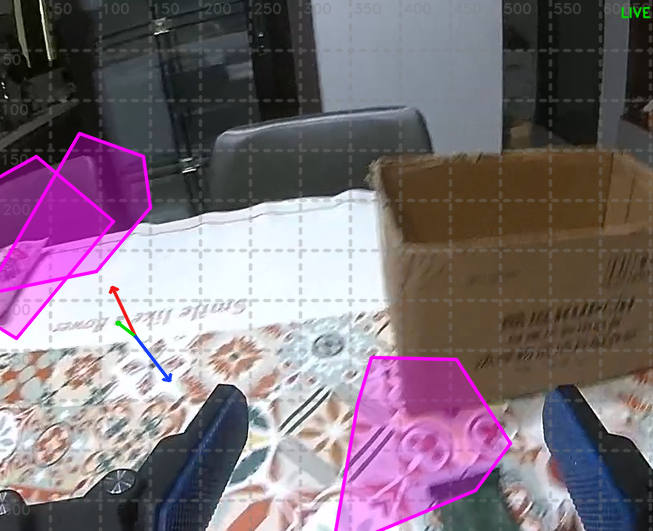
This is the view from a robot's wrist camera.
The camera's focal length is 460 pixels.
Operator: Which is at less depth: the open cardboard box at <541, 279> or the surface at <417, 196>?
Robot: The open cardboard box at <541, 279> is closer.
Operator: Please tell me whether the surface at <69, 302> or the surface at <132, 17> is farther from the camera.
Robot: The more distant is the surface at <132, 17>.
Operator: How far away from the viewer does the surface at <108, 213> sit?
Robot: It's 80.6 centimetres away.
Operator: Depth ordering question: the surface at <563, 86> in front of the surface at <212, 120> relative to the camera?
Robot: No.
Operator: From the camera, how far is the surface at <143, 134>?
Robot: The surface at <143, 134> sits about 149.7 centimetres away.
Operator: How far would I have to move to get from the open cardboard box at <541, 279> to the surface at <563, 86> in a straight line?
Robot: That's roughly 327.7 centimetres.
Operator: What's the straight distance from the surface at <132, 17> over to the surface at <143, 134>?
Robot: About 42.6 centimetres.
